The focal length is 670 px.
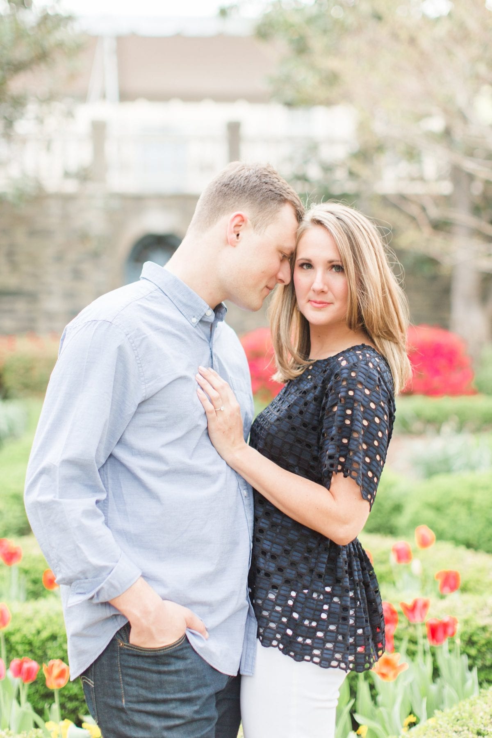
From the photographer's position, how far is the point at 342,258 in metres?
1.90

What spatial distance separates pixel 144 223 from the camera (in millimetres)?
12234

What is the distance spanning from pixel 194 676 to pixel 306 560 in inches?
16.2

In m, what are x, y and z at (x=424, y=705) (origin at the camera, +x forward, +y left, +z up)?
(2.38, -0.63, -1.19)

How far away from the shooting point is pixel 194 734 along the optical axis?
1661 mm

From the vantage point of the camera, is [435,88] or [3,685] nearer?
[3,685]

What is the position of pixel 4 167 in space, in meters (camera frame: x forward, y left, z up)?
(11.77, 4.24, 3.53)

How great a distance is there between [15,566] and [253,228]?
7.82 ft

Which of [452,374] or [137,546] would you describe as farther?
[452,374]

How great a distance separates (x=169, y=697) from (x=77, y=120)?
43.0 feet

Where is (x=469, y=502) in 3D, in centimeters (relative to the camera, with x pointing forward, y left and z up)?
(455, -152, -90)

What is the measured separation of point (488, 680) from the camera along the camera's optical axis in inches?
113

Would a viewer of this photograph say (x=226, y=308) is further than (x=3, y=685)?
No

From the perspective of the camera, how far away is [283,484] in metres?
1.78

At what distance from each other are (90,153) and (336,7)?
496 cm

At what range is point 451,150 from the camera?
7.04m

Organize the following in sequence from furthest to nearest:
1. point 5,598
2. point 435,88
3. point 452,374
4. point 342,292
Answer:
point 452,374, point 435,88, point 5,598, point 342,292

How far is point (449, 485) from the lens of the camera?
468 cm

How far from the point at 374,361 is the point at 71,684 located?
6.18 feet

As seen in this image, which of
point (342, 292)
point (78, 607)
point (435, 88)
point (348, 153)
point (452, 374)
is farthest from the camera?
point (348, 153)

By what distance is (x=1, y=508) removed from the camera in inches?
182

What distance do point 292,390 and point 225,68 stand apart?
13665mm

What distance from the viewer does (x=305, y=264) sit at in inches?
78.5
